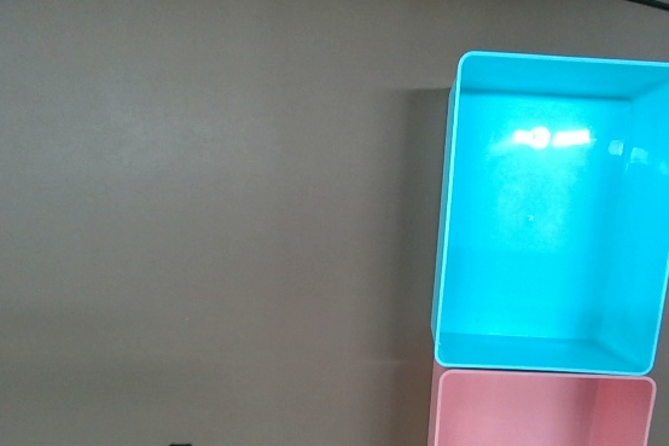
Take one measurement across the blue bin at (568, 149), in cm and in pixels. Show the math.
Actual span ~ 32.0 cm
Opposite edges: (552, 370), (578, 58)
Span in the image = sqrt((578 - 552)**2 + (370 - 58)**2) = 313 px
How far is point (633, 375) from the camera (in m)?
0.504
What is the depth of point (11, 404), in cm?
61.7
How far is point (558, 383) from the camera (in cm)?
61.0
